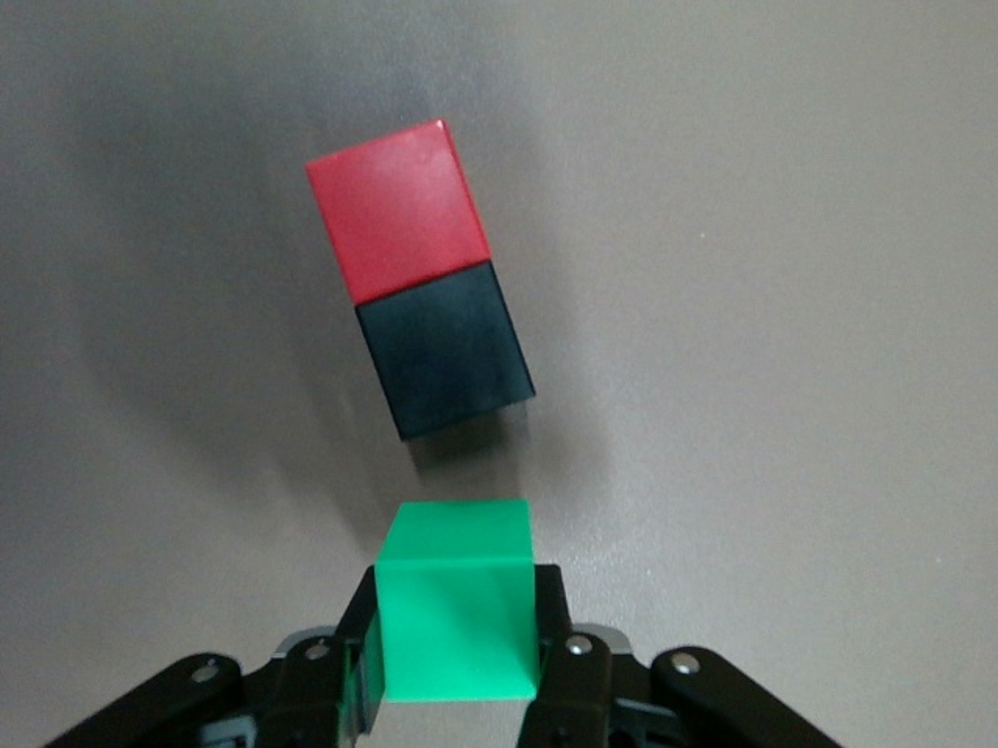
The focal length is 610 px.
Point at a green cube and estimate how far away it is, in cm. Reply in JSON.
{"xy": [456, 561], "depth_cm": 13.2}
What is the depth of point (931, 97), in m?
0.183
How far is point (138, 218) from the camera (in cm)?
17.3
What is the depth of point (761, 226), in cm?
18.3
